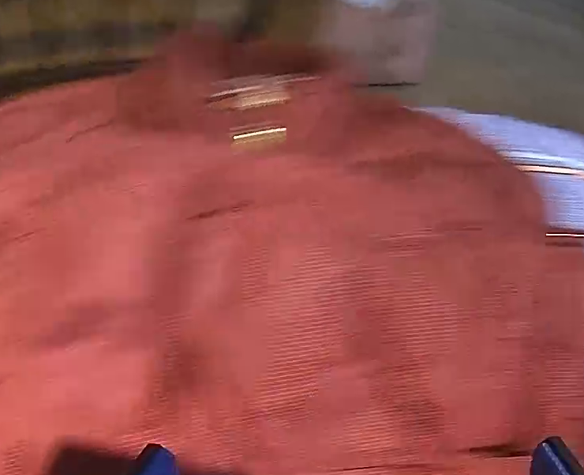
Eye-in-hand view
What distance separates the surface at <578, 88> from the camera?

1478 mm

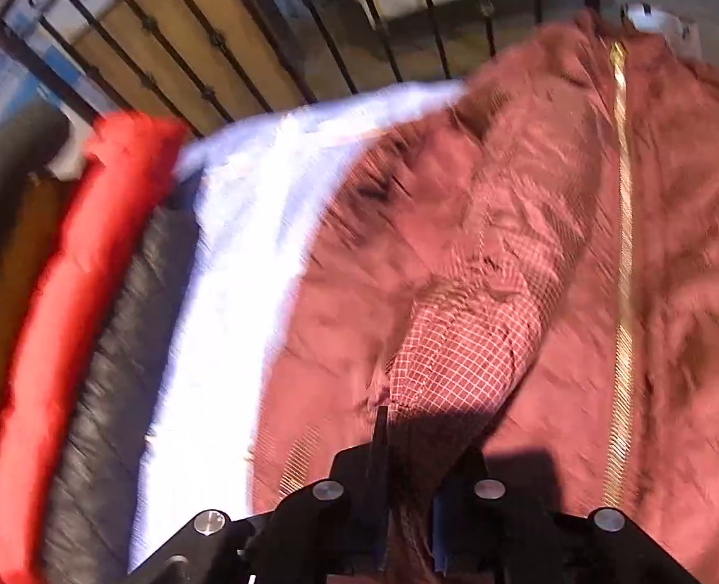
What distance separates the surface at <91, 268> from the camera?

291 mm

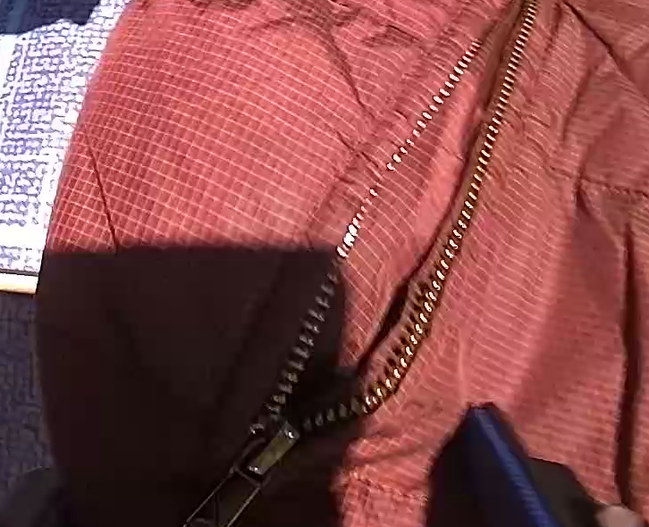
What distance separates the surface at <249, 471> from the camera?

97 mm

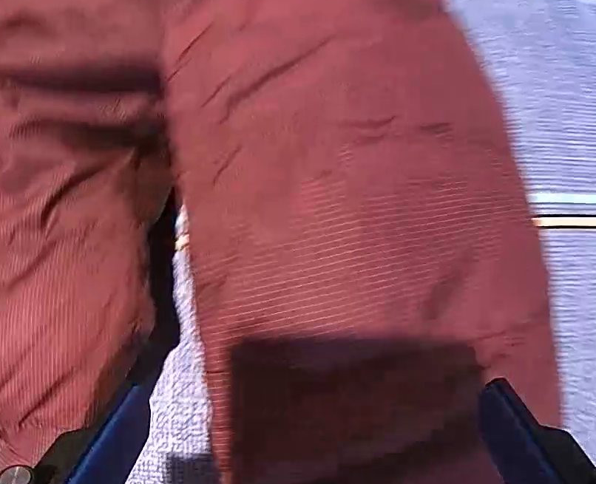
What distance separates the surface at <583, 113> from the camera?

215 mm

